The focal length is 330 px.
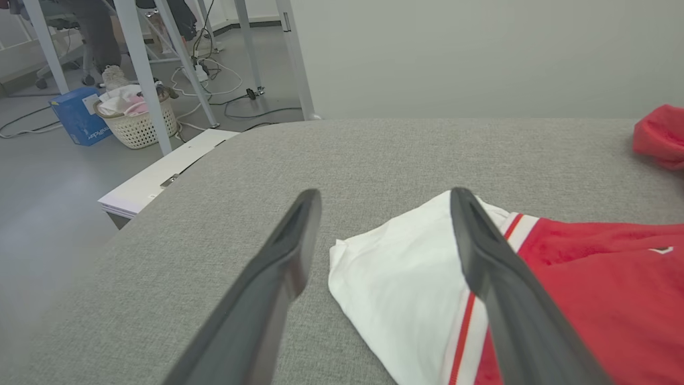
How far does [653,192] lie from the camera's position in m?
0.233

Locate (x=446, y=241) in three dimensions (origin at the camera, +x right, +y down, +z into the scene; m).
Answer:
(0.074, 0.034, 0.225)

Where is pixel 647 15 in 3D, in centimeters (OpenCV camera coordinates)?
(45.9, -26.7, 42.4)

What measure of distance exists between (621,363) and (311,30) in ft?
2.116

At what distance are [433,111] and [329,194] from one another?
422mm

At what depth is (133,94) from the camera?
1303 mm

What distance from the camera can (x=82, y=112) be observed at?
1352mm

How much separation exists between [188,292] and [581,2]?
62.9 cm

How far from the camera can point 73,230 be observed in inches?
38.97

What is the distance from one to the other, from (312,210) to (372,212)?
0.582ft

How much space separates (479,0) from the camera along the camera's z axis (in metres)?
0.490

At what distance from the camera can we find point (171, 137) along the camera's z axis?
134.7cm

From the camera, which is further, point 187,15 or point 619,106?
point 187,15

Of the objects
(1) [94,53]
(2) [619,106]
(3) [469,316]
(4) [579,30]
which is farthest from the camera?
(1) [94,53]

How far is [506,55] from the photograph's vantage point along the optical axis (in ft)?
1.731

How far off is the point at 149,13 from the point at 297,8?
7.346 ft

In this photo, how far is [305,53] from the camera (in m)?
0.652

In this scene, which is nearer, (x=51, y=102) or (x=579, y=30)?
(x=579, y=30)

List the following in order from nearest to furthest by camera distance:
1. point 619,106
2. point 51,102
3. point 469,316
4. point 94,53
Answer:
point 469,316
point 619,106
point 51,102
point 94,53

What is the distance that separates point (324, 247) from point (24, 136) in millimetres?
2133

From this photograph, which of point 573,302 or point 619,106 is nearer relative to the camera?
point 573,302

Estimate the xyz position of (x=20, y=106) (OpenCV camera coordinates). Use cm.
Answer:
(-194.5, -51.8, 204.3)

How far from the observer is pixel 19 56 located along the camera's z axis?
2.303 metres
